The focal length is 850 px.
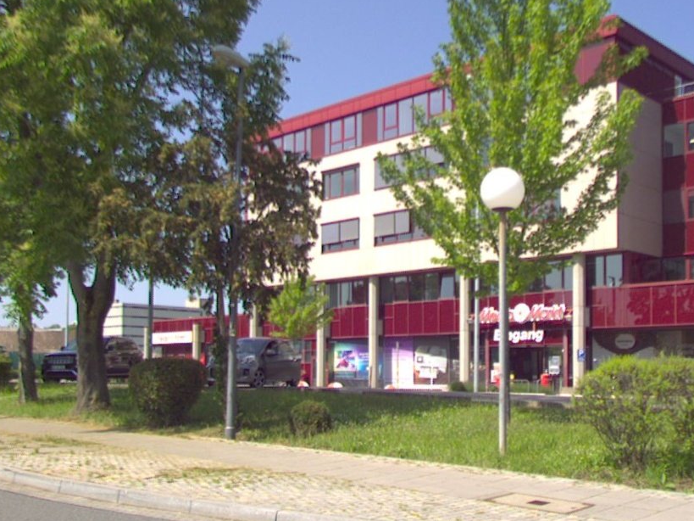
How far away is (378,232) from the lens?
2115 inches

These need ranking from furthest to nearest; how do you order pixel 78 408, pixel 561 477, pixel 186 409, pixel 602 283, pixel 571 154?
pixel 602 283 → pixel 78 408 → pixel 186 409 → pixel 571 154 → pixel 561 477

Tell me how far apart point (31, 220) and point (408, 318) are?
35875mm

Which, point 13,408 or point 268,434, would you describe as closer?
point 268,434

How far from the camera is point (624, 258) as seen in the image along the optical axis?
4271 centimetres

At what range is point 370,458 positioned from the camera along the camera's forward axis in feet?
37.2

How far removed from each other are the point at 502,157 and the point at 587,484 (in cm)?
485

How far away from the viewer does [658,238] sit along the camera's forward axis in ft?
148

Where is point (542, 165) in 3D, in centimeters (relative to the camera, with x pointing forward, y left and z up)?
(1209, -279, 129)

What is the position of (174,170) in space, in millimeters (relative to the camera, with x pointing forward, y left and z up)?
(14017, 2781, 1405)

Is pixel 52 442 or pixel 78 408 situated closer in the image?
pixel 52 442

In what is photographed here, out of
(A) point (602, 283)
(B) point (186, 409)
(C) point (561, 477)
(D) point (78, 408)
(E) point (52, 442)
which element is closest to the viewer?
(C) point (561, 477)

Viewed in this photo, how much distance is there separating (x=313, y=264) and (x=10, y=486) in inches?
249

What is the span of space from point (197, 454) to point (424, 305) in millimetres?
41276

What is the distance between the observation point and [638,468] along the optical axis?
8893mm

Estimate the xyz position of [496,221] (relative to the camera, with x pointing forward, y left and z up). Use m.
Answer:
(12.40, -2.20, 0.55)

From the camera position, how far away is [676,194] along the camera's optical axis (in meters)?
44.9

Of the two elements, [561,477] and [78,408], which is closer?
[561,477]

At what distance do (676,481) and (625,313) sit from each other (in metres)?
35.5

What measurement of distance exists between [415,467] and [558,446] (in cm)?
204

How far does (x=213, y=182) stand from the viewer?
14668 mm

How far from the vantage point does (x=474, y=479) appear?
29.1ft

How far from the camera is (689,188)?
44.5 metres
